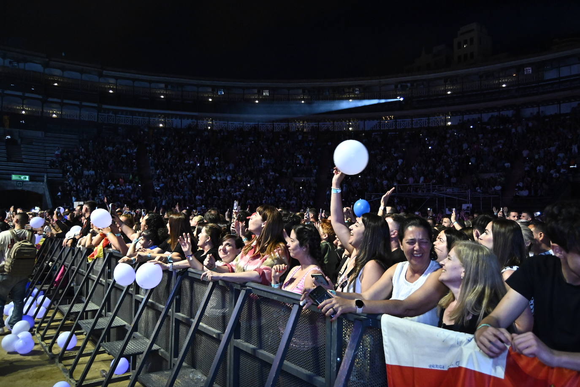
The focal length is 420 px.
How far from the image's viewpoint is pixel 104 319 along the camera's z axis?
5.96 metres

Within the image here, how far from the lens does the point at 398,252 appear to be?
3633 millimetres

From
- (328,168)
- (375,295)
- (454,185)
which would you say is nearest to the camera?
(375,295)

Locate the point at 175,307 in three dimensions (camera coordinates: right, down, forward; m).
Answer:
(-1.19, 1.18, 4.39)

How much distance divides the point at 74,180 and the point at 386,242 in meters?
26.2

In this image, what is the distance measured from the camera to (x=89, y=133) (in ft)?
105

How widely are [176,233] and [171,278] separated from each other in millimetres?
723

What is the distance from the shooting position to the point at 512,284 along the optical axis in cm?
212

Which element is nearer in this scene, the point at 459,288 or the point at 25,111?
the point at 459,288

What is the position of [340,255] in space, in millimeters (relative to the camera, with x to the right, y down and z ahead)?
(723, 879, 5988)

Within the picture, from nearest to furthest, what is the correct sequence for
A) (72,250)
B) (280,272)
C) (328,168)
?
(280,272), (72,250), (328,168)

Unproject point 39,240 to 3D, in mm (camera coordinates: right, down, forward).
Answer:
(-5844, 1088, 9828)

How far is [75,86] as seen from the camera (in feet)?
107

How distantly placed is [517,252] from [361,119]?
104ft

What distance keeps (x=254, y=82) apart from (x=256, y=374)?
3524 centimetres

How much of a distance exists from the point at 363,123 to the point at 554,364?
109 ft

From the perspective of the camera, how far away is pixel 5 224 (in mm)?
8625

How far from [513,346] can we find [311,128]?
32909mm

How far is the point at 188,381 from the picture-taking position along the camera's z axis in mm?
3816

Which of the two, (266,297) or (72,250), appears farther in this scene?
(72,250)

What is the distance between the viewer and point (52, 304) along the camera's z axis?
26.3 ft

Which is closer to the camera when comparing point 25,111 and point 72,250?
point 72,250

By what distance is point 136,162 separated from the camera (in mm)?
29266
